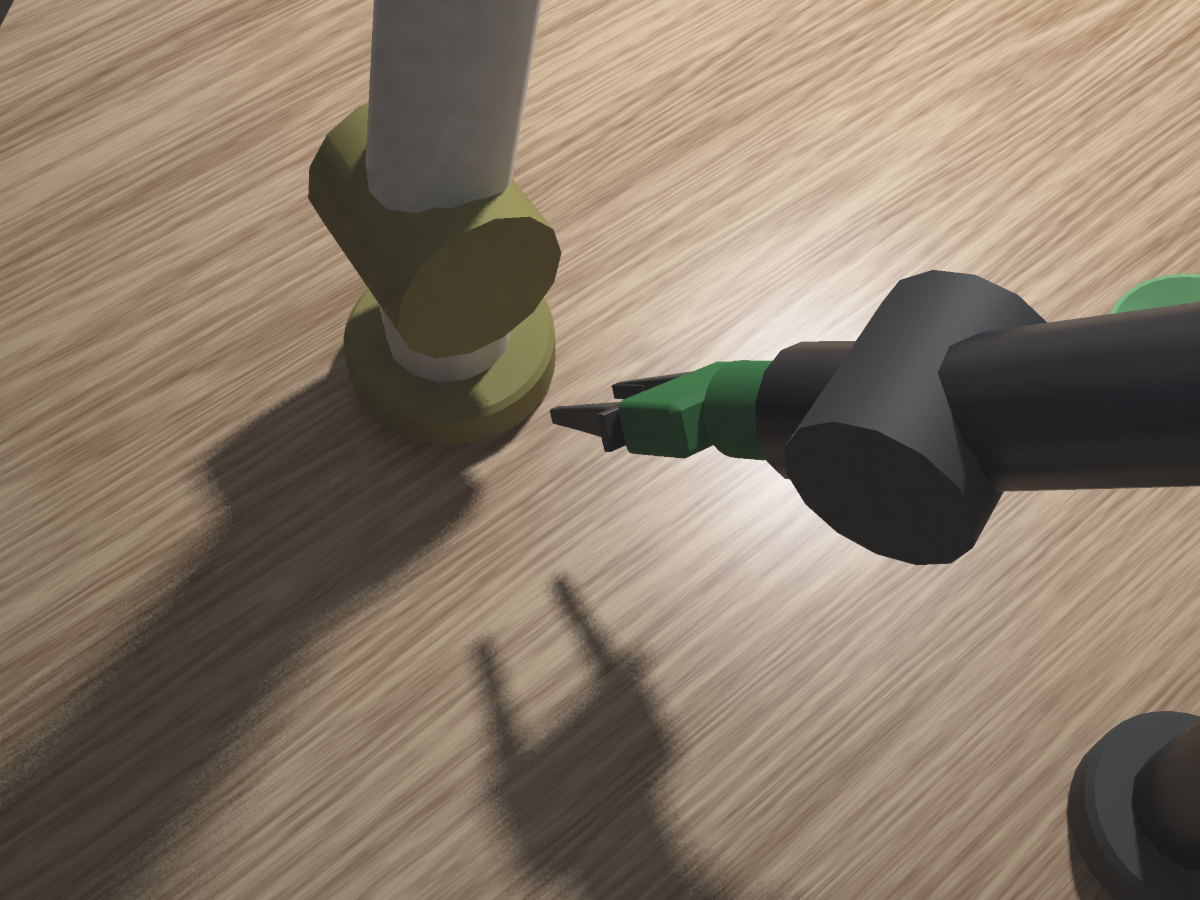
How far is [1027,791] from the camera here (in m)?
0.721

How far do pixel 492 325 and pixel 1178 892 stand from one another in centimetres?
49.6

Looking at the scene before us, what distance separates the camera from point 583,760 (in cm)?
72.7

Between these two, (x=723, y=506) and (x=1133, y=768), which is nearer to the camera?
(x=1133, y=768)

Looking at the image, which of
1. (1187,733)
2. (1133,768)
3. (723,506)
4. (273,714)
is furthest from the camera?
(723,506)

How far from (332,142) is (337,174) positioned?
2.0 centimetres

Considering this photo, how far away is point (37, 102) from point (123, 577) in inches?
17.82

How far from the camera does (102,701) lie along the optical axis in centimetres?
74.2

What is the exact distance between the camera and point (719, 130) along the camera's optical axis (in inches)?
39.43

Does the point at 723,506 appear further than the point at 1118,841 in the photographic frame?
Yes

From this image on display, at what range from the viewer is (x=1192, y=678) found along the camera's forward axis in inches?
29.87

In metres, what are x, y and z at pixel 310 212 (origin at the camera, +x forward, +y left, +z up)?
(0.949, 0.221, 0.181)

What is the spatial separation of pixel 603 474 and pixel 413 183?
244 millimetres

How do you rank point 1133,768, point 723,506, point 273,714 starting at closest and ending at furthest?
1. point 1133,768
2. point 273,714
3. point 723,506

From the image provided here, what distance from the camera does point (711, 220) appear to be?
950mm

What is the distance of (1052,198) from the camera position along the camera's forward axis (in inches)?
38.07

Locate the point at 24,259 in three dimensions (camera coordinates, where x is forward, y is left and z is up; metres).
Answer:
(0.921, 0.426, 0.141)

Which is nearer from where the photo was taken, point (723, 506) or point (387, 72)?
point (387, 72)

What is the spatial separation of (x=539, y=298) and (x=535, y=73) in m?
0.343

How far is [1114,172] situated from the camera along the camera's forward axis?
38.68 inches

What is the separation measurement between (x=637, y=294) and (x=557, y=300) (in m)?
0.059

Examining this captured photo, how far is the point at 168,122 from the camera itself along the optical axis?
99.8 cm

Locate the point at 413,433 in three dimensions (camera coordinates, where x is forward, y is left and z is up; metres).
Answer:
(0.829, 0.124, 0.011)
